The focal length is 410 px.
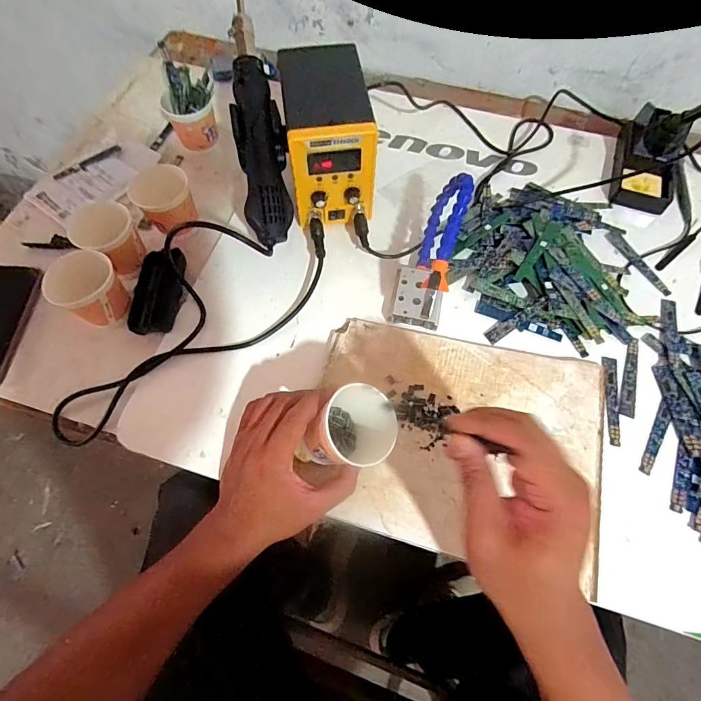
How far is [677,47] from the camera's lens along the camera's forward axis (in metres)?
0.58

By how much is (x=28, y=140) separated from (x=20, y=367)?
107.6 cm

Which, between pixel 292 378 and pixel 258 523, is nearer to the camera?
pixel 258 523

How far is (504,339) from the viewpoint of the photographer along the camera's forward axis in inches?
18.61

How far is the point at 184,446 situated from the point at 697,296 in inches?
24.41

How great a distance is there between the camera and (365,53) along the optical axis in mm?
694

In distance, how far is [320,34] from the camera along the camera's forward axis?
27.16 inches

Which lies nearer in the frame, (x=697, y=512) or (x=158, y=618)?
(x=158, y=618)

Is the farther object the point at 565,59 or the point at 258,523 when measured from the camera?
the point at 565,59

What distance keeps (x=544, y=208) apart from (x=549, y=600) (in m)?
0.47

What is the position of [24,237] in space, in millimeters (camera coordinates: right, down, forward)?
(-436, -151, 550)

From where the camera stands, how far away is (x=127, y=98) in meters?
0.65

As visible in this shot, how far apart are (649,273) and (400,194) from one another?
33.1cm

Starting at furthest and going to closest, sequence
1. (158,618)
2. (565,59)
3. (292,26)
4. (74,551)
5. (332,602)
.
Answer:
(74,551) > (332,602) > (292,26) > (565,59) > (158,618)

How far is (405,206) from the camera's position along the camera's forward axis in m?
0.56

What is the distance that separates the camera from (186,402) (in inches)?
17.22

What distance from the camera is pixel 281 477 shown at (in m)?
0.34

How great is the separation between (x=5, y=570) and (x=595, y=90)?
61.81 inches

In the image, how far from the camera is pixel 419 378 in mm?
442

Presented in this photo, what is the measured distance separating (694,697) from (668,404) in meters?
0.85

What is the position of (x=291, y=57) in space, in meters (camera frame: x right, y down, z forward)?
(-0.068, -0.337, 0.472)

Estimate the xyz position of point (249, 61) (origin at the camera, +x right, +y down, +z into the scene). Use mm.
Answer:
(-107, -306, 436)

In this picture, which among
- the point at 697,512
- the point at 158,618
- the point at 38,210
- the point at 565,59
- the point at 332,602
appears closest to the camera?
the point at 158,618
